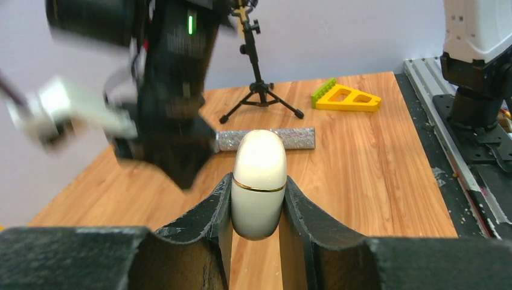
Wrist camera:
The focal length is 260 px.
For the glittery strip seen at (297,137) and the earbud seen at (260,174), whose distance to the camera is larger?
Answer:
The glittery strip.
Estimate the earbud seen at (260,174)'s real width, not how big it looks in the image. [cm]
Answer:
Roughly 2.2 centimeters.
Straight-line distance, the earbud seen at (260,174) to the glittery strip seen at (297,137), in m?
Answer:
Roughly 0.381 meters.
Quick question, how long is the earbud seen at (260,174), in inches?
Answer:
Roughly 1.8 inches.
